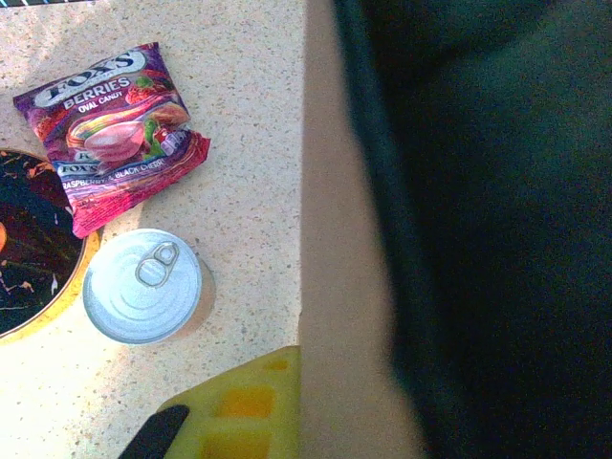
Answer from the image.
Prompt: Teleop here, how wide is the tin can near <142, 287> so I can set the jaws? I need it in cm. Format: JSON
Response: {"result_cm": 7.5}

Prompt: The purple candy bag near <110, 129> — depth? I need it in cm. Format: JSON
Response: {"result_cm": 29.8}

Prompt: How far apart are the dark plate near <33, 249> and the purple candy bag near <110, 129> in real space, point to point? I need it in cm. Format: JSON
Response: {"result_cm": 10.8}

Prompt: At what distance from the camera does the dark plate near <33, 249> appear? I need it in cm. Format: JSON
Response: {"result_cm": 27.5}

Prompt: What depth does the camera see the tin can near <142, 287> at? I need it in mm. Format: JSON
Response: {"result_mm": 239}

